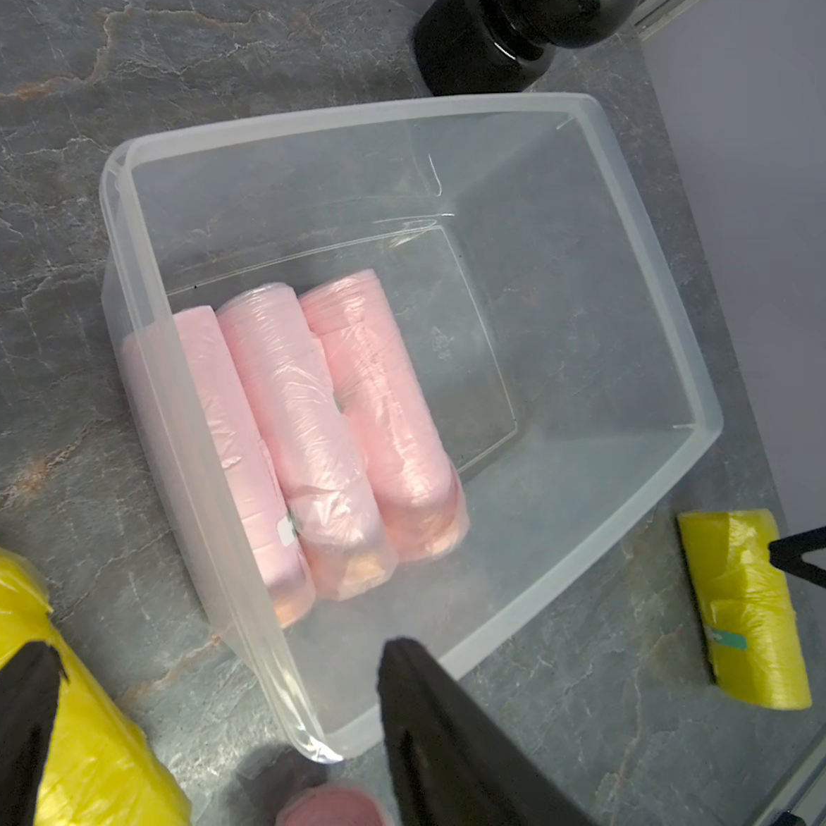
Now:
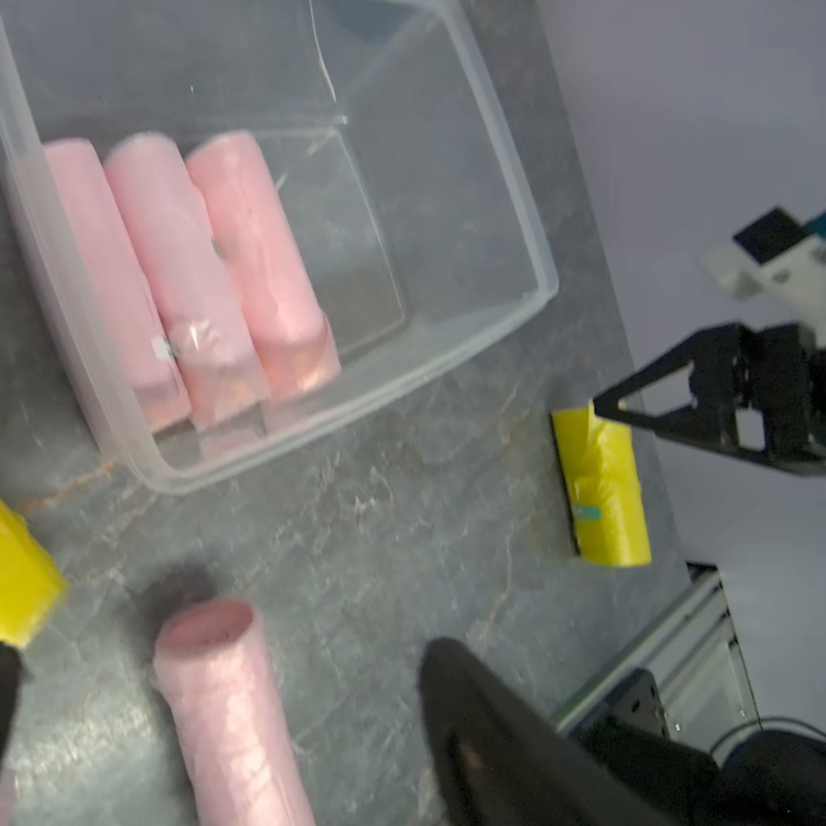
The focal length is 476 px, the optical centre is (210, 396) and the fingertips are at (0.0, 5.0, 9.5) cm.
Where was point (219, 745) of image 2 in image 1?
out of view
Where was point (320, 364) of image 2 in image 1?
[452, 525]
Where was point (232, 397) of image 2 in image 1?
[359, 577]
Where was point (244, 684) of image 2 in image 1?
out of view
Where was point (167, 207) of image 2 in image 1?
[288, 367]
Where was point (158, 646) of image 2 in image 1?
out of view
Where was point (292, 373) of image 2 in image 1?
[419, 535]
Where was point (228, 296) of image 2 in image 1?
[352, 459]
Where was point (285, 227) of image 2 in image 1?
[408, 367]
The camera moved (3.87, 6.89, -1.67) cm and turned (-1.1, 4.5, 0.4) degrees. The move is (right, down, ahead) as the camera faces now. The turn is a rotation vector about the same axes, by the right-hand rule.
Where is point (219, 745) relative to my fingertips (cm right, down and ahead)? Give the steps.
Same point in image 1: out of view, so can't triangulate
Estimated depth ≈ 20.5 cm
Right of the camera ≈ 0.4 cm
Down from the camera ≈ 14.1 cm
Offset = (right, down, depth) − fingertips = (0.4, 14.1, 20.5) − (0.0, 5.0, 9.5) = (0.4, 9.1, 11.0) cm
Between the fingers? no
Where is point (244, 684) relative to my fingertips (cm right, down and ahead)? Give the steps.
Same point in image 1: out of view, so can't triangulate
Estimated depth ≈ 20.8 cm
Right of the camera ≈ 1.5 cm
Down from the camera ≈ 11.8 cm
Offset = (right, down, depth) − fingertips = (1.5, 11.8, 20.8) − (0.0, 5.0, 9.5) = (1.5, 6.8, 11.3) cm
Between the fingers? no
